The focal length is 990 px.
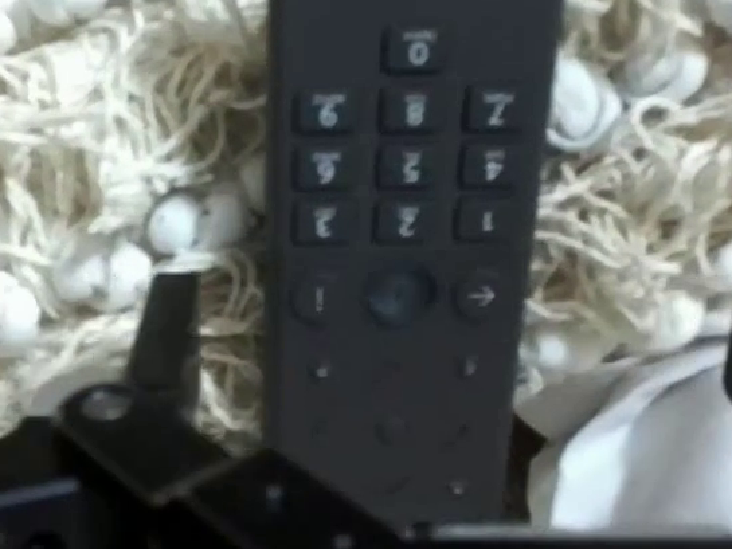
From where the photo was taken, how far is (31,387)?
178 mm

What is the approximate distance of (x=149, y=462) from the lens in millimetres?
103

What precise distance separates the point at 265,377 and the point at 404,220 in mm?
39

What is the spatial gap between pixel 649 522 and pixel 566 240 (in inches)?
2.91

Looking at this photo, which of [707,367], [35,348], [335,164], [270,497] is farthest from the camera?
[707,367]

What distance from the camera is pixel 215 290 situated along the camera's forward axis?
181 mm

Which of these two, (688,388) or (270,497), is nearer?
(270,497)

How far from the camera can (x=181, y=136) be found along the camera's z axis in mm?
168

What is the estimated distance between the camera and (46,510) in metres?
0.111

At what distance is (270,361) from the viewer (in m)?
0.171

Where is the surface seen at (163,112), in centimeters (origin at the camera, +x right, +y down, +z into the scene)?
(-3.6, -2.9, 17.0)

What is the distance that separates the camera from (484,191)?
0.161 meters

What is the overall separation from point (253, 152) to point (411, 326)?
42mm

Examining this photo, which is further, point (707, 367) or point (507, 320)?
point (707, 367)

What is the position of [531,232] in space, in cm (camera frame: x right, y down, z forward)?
(2.7, -0.7, 16.6)

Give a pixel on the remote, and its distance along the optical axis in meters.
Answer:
[410, 161], 0.156 meters

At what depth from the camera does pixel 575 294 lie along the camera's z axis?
19.0cm

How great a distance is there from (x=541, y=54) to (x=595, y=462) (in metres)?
0.111
